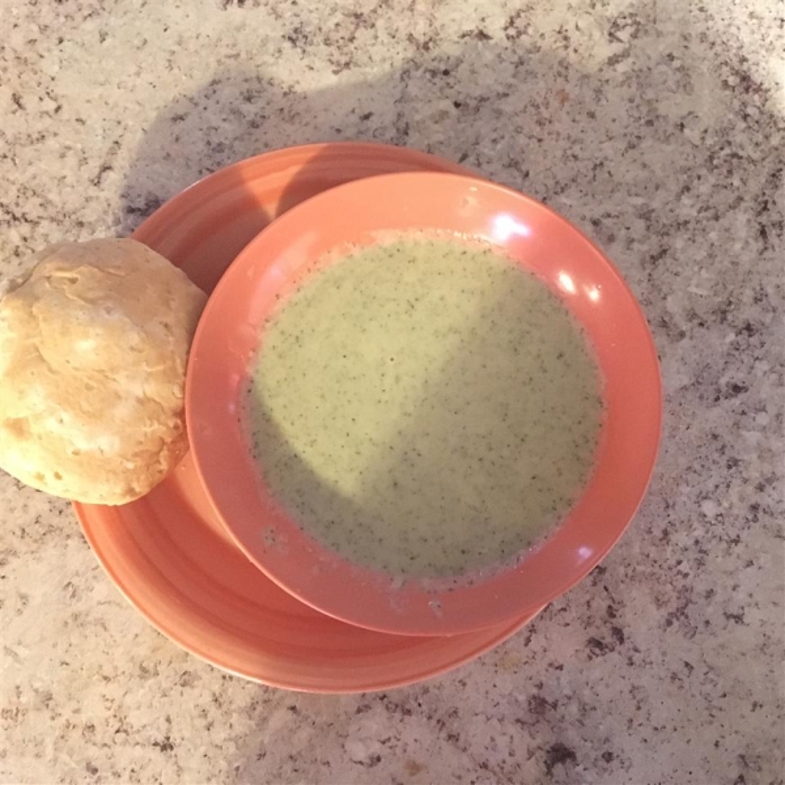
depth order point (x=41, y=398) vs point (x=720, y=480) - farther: Point (x=720, y=480)
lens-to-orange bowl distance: 51 centimetres
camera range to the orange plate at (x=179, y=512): 50 centimetres
